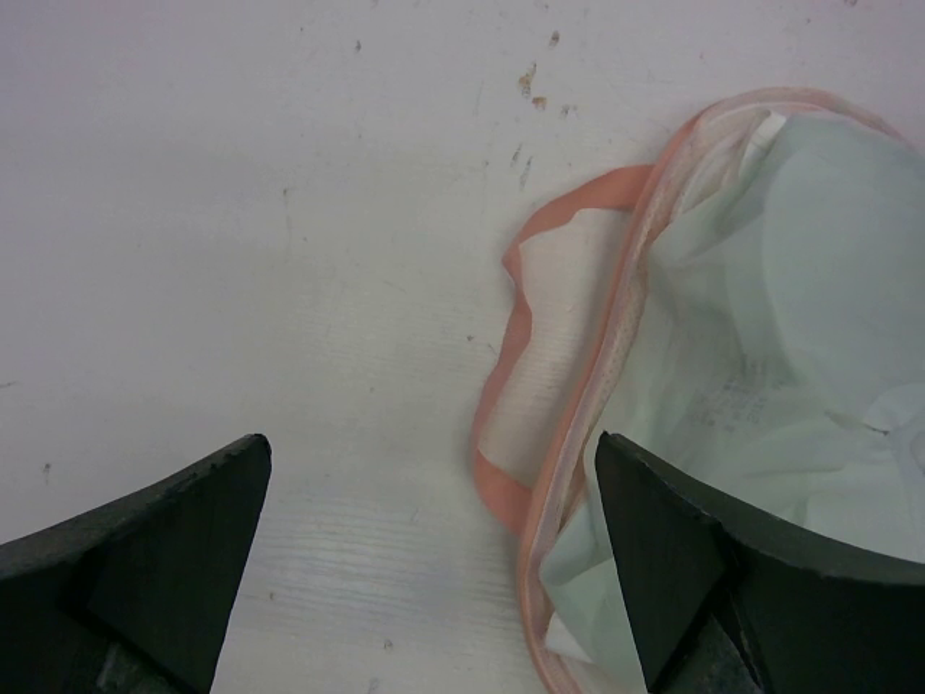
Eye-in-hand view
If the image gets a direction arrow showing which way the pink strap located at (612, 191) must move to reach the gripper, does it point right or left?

left

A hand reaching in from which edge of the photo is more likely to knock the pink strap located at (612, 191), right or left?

right

